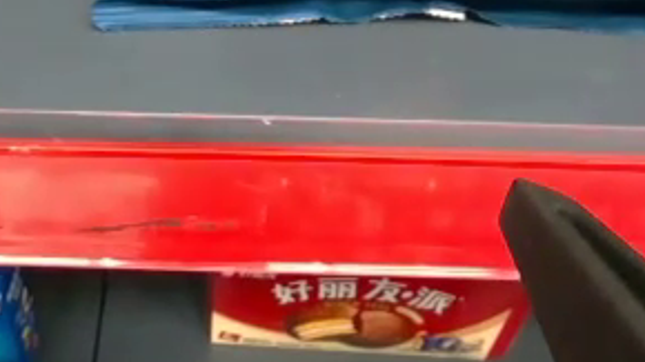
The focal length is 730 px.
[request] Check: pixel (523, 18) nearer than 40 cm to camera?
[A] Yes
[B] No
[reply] [A] Yes
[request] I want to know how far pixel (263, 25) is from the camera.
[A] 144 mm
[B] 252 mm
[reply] [B] 252 mm
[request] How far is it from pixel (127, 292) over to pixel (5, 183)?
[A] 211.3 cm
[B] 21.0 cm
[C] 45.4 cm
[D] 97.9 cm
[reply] [C] 45.4 cm
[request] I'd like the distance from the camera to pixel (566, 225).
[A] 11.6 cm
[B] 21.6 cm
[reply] [A] 11.6 cm
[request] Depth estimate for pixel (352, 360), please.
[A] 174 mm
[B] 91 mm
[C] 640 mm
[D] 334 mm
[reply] [C] 640 mm
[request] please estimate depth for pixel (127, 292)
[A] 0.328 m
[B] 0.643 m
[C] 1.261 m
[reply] [B] 0.643 m
